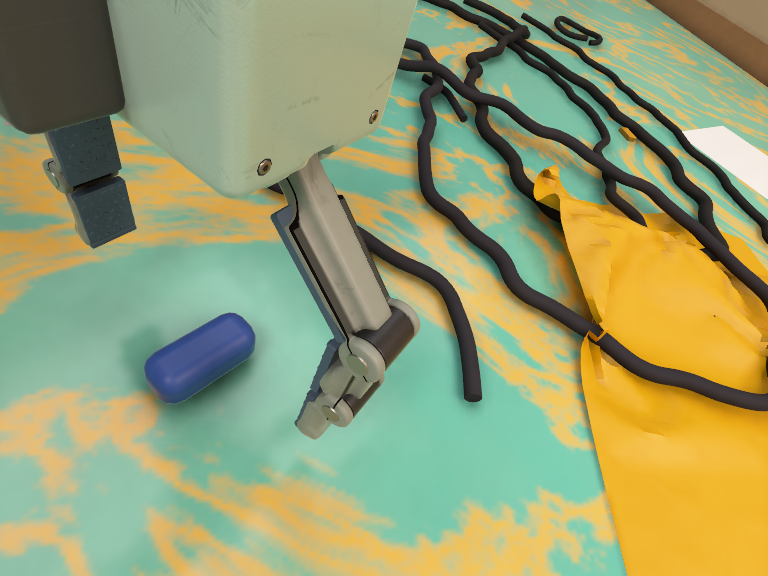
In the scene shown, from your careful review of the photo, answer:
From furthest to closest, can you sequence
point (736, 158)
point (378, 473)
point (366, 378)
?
point (736, 158)
point (378, 473)
point (366, 378)

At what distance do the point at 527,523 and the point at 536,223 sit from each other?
29.7 centimetres

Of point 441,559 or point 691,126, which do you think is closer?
point 441,559

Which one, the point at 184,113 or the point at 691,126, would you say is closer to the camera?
the point at 184,113

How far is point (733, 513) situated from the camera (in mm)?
287

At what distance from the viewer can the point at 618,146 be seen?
0.641 meters

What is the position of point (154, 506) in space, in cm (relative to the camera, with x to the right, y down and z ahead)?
(-10.9, 10.4, 19.8)

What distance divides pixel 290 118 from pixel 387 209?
0.302m

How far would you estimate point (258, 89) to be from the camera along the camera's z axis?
0.075 m

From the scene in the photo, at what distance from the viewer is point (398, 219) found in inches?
15.04

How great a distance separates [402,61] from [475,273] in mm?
354

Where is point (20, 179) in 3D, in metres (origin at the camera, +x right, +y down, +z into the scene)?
(-0.255, -0.076, 0.292)

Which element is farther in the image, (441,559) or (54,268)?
(54,268)

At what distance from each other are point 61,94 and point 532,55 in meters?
0.904

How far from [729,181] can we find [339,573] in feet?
2.552

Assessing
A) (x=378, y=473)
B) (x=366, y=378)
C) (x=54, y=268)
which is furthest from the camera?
(x=54, y=268)

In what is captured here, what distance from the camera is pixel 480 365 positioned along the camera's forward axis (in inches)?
12.00

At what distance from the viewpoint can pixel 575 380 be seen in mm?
322

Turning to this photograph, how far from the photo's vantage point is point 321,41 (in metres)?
0.081

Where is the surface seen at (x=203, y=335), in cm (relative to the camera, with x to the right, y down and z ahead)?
(-9.9, 2.6, 22.8)

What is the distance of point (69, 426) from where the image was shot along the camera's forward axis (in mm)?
209

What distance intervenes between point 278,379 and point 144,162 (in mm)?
219

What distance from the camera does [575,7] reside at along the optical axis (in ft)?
3.949
